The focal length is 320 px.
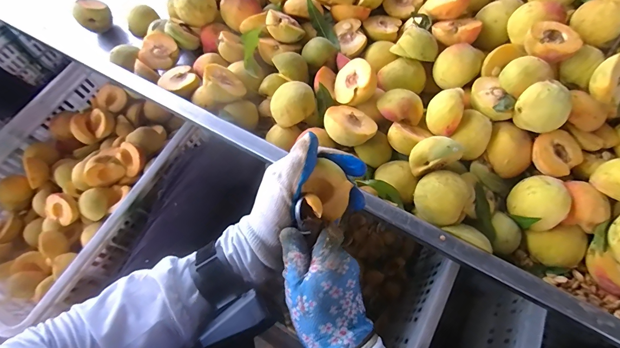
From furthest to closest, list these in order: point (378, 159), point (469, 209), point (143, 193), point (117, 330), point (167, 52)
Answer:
point (143, 193) > point (167, 52) > point (378, 159) > point (469, 209) > point (117, 330)

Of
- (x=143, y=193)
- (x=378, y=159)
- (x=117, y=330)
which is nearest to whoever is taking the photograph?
(x=117, y=330)

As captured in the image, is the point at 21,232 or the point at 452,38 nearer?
the point at 452,38

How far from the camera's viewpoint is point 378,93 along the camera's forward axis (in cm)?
44.5

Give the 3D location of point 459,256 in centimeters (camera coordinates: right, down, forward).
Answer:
(15.8, 8.8, 33.9)

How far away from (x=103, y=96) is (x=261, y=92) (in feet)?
1.460

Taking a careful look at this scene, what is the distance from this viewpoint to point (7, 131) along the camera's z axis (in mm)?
657

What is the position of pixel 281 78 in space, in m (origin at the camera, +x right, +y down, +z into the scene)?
(-0.042, -0.139, 0.464)

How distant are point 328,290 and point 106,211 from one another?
51.2cm

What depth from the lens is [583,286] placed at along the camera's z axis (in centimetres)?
35.3

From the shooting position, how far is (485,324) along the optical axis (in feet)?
2.072

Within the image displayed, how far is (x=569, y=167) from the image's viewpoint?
1.235ft

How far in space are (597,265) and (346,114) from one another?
1.034 ft

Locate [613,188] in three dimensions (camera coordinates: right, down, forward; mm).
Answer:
(315, 15, 332)

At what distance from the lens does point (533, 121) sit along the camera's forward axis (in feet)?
1.208

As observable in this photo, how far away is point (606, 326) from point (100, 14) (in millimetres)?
803

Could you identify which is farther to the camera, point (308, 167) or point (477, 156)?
point (477, 156)

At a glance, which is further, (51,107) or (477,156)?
(51,107)

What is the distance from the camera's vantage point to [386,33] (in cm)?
50.8

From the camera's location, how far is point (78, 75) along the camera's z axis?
72.7cm

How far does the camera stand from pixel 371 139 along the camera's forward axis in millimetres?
417

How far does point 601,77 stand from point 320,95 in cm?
32.4

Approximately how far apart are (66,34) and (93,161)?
3.038 ft
